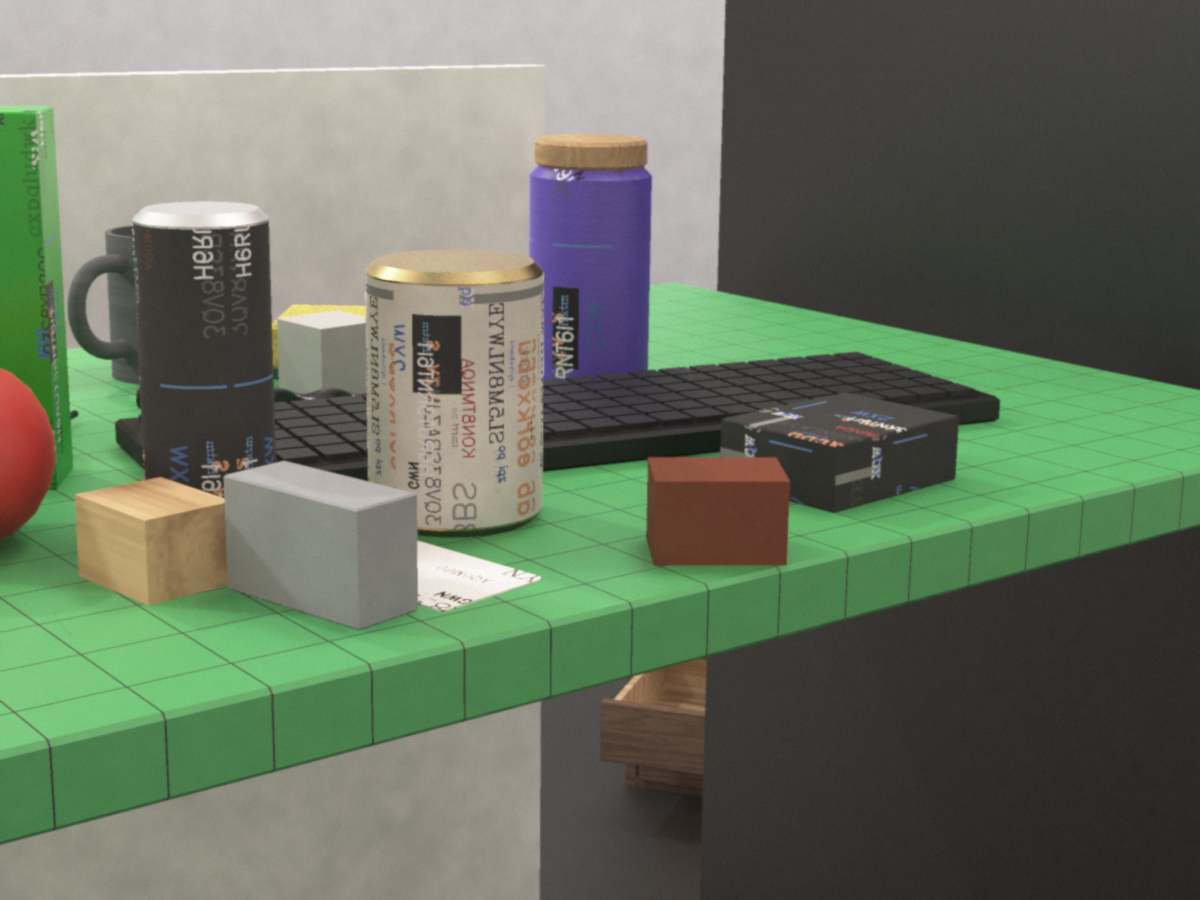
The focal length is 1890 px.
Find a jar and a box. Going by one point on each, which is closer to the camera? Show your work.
Jar: at (592, 251), depth: about 102.9 cm
Box: at (322, 543), depth: about 67.1 cm
Comparison: 67.1 < 102.9
Answer: box
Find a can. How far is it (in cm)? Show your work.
Pixel: (457, 386)
Opposite edges: (454, 250), (454, 537)
Span in the image = 537 - 250 = 287 px
Real span: about 12.1 cm
Depth = focal length * real span / span in the image = 1890 * 12.1 / 287 = 79.7 cm
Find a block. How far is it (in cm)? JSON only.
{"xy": [322, 352], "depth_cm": 101.5}
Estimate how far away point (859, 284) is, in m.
1.365
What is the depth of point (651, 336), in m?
1.226
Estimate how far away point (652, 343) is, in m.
1.203
